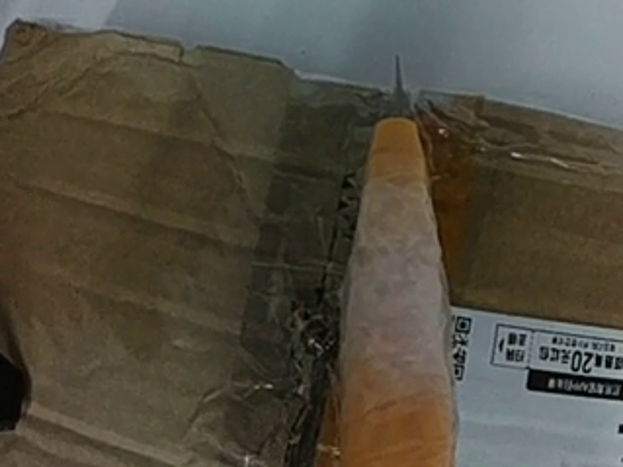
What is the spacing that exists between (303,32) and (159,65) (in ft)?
0.311

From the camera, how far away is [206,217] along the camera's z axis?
0.582ft

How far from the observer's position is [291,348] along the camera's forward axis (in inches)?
6.71

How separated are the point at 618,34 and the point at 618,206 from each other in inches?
4.88

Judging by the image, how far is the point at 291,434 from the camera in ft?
0.547

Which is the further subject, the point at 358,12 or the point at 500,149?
the point at 358,12

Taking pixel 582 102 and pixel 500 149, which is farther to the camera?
pixel 582 102

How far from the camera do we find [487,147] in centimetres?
17.5

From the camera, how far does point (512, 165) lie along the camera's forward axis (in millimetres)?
173

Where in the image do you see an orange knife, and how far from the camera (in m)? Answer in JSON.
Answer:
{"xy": [389, 346], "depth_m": 0.088}

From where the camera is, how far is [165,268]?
0.176m

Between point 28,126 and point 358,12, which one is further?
point 358,12

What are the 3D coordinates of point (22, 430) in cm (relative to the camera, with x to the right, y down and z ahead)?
(-8.1, 5.5, 17.1)

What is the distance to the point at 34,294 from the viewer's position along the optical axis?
0.178 meters

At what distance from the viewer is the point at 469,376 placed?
166 mm

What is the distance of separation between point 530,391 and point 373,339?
0.299 ft

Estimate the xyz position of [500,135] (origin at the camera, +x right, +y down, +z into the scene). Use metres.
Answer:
(0.051, -0.026, 0.175)

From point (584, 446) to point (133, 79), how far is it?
0.523 ft
